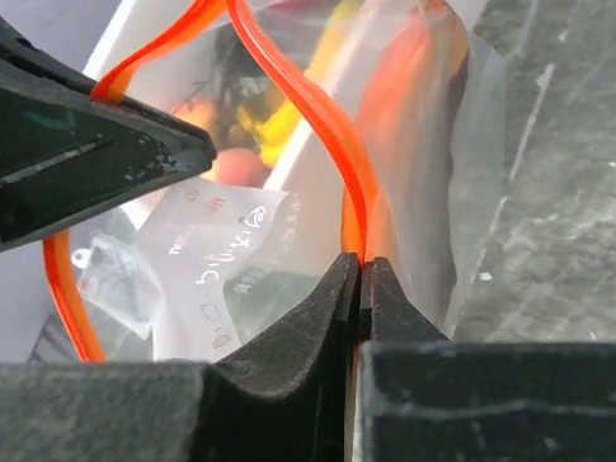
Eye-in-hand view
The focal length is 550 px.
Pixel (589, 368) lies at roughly three centimetres from the camera.
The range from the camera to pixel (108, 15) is seventy centimetres.
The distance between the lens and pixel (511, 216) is forty centimetres.
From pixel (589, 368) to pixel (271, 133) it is forty-eight centimetres.
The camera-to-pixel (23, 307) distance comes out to seventy-five centimetres.
